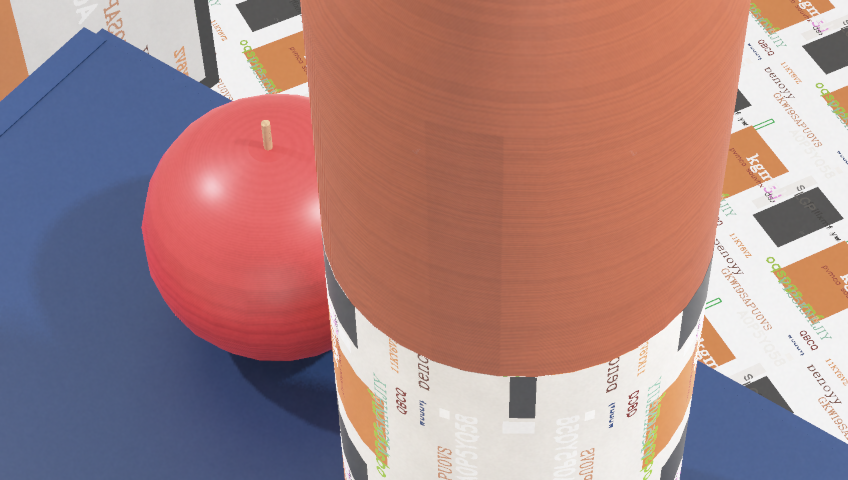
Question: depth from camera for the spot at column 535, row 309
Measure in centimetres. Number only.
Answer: 41.6

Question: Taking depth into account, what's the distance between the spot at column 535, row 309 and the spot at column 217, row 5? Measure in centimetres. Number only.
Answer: 206.3

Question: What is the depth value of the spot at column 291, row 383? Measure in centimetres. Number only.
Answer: 62.2

